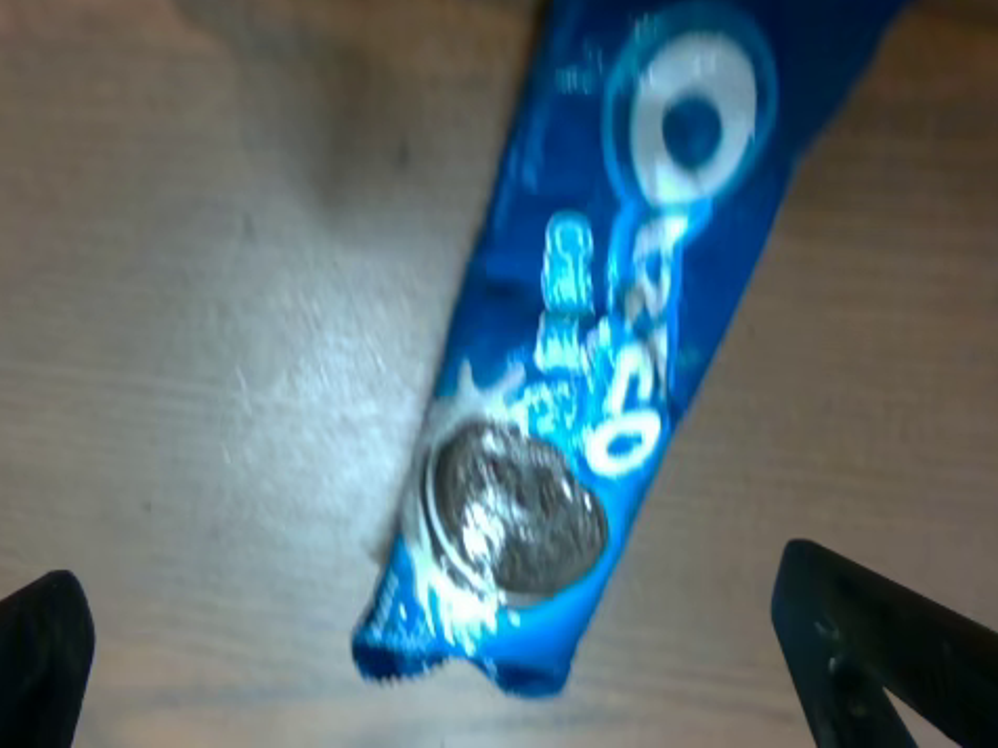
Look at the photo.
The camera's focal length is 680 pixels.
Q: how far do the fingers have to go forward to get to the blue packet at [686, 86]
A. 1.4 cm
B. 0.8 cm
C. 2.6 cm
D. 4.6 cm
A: D. 4.6 cm
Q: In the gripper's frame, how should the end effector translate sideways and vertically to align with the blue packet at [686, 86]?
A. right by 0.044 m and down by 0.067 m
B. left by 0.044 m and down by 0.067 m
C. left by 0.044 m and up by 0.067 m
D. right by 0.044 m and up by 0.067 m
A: D. right by 0.044 m and up by 0.067 m
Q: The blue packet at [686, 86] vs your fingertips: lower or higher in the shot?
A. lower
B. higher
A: B. higher
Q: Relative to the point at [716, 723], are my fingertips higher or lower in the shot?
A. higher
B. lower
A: A. higher
